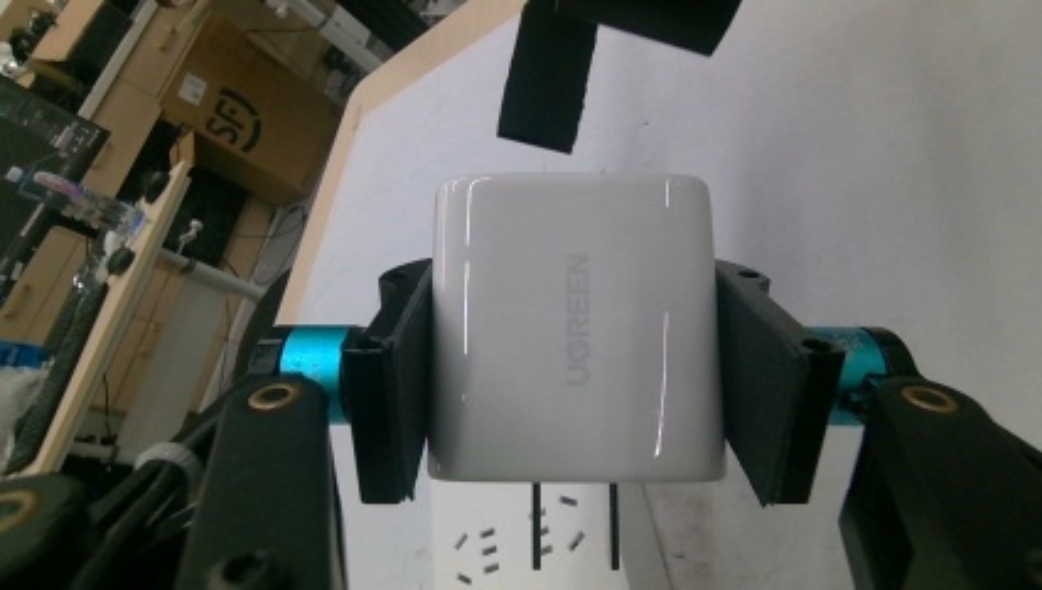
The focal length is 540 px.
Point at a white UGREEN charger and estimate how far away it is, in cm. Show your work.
Pixel: (576, 365)
Endpoints: (433, 328), (716, 328)
Apparent size = 716 - 433 = 283 px
Actual size: about 4.2 cm
Depth = focal length * actual size / apparent size = 540 * 4.2 / 283 = 8.0 cm
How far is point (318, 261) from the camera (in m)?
0.479
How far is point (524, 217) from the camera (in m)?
0.080
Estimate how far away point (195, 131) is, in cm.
213.4
